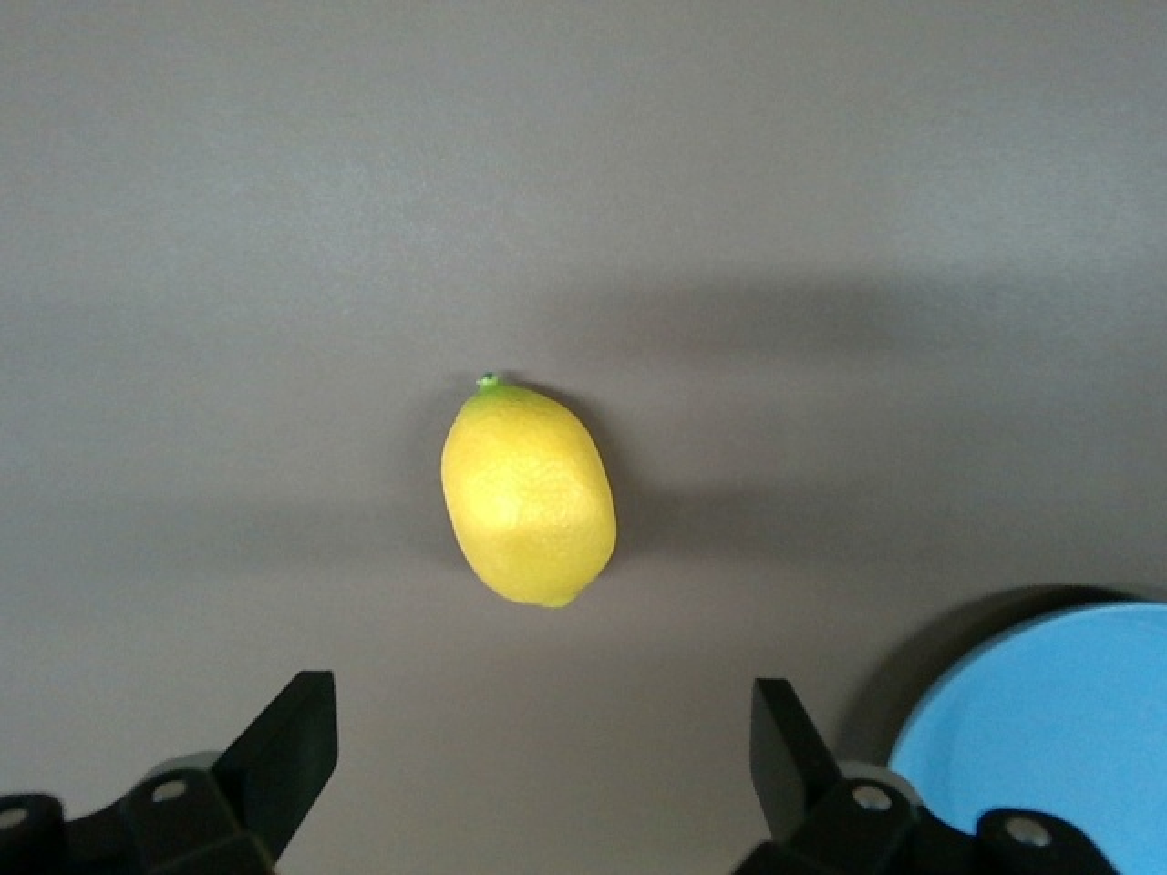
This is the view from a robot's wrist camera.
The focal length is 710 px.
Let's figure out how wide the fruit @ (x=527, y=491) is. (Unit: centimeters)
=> 6.0 centimeters
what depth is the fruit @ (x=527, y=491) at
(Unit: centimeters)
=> 25.0 centimeters
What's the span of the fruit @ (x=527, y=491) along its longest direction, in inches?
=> 3.7 inches
